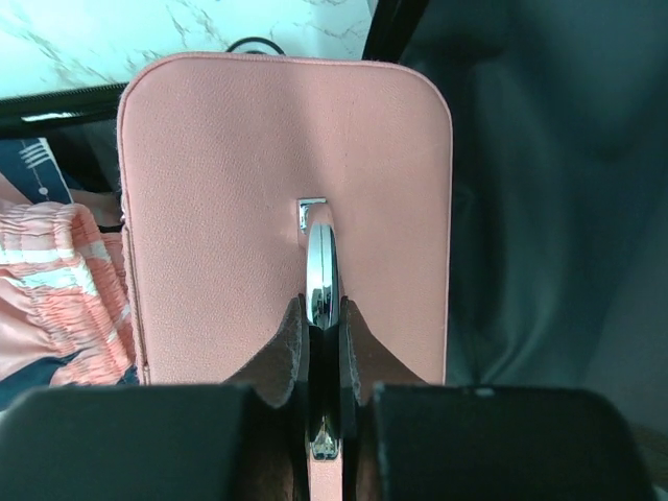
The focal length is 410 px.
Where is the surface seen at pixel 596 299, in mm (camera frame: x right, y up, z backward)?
(142, -25, -216)

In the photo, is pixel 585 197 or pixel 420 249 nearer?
pixel 420 249

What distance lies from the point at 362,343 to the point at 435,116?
10.6cm

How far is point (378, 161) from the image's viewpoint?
0.161m

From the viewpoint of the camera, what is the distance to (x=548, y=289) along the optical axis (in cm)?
23.6

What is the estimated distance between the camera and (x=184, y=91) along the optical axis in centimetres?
14.4

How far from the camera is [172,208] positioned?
0.145 metres

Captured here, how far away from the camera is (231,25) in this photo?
345 mm

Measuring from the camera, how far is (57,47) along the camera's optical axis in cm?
32.5

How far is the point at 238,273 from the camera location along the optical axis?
15.3cm

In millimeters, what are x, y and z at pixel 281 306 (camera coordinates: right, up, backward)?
(-20, -21, -159)

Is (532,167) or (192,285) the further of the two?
(532,167)

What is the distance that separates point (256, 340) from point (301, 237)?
0.143 ft

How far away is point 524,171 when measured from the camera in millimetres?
228

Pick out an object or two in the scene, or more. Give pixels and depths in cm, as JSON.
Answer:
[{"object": "pink case", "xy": [282, 157], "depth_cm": 15.3}, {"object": "chrome handle", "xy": [321, 271], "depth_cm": 12.4}]

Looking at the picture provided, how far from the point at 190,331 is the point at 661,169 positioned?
0.205 m

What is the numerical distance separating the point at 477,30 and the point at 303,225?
16.3 cm

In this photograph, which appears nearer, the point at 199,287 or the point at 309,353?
the point at 309,353
